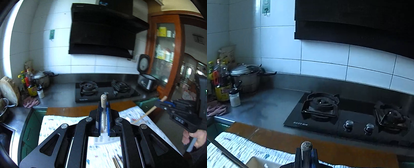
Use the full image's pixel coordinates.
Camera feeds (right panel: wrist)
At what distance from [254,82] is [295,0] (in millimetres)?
636

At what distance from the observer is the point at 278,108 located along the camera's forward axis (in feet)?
2.90

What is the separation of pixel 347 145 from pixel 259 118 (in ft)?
1.54

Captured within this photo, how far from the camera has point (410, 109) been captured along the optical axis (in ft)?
3.16

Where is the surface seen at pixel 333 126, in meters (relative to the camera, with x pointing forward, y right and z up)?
(0.744, 0.120, -0.209)

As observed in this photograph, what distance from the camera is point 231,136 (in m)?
0.58

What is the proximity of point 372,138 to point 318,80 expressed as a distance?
1.846 feet

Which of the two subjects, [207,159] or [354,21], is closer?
[207,159]

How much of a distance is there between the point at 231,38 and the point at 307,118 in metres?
0.96

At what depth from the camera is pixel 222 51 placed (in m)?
1.07

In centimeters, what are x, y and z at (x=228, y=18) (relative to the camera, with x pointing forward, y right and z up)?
(110.0, -68.0, 60.2)

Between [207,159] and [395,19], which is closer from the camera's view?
[207,159]

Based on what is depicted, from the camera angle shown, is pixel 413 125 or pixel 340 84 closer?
pixel 413 125

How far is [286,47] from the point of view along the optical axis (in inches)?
43.04

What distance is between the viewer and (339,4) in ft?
2.72

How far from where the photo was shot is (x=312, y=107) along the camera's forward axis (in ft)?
2.81

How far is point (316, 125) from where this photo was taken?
2.427 feet

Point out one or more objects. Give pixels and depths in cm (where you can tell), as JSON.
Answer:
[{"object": "pot", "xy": [246, 81], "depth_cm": 101.0}, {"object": "gas hob", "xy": [352, 119]}]
